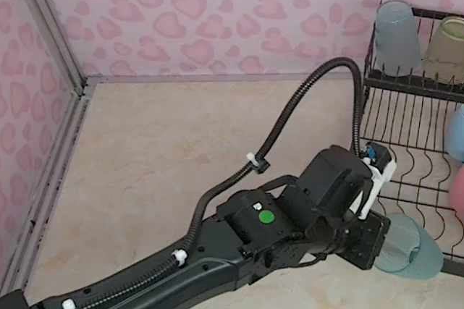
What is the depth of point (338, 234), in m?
0.621
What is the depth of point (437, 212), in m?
0.980
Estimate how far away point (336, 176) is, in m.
0.551
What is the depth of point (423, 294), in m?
0.909
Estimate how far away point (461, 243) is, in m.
0.946
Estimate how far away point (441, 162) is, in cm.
106.6
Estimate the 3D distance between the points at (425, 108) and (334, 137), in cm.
20.1
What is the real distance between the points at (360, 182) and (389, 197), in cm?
45.3
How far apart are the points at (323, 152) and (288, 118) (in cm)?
5.3
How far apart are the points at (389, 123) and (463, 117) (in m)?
0.173
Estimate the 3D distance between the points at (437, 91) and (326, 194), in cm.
38.4
